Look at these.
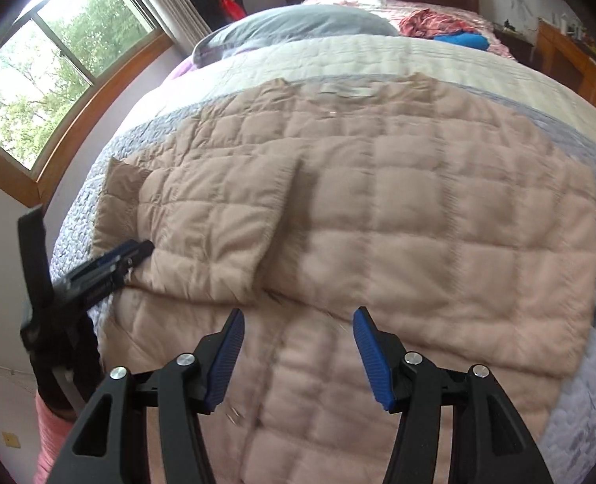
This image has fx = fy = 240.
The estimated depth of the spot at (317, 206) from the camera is 0.197 metres.
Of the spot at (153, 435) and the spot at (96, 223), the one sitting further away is the spot at (96, 223).
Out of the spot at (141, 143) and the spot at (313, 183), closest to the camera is the spot at (313, 183).
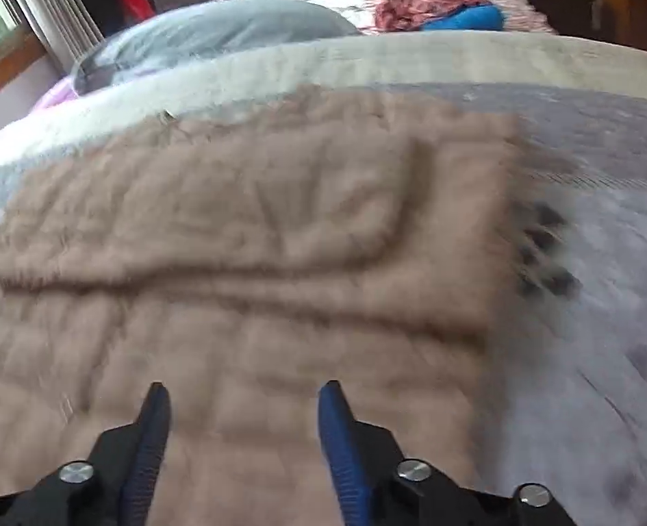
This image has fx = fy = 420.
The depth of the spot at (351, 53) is 0.518 metres.
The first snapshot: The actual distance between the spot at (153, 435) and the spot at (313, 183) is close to 0.296 metres.
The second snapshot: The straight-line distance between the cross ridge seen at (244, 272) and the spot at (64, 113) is 0.659 metres.
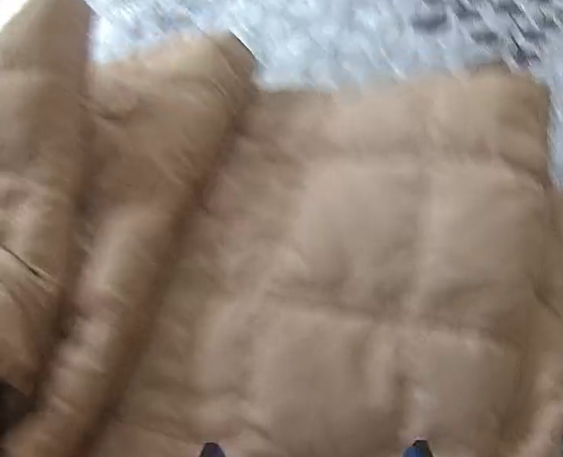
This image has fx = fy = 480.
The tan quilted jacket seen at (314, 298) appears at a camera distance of 0.163 metres.
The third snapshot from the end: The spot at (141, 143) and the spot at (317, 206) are 0.440 metres apart.
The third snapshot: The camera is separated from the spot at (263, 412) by 0.150 metres.
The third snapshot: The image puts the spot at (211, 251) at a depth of 0.192 metres.
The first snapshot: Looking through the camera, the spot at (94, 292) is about 0.169 metres away.
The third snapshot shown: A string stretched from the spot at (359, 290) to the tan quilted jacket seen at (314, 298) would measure 0.016 metres.
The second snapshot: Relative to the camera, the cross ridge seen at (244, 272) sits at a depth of 0.272 metres.
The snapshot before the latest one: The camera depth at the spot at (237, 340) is 0.236 metres.
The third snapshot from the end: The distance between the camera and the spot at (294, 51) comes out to 0.373 metres.
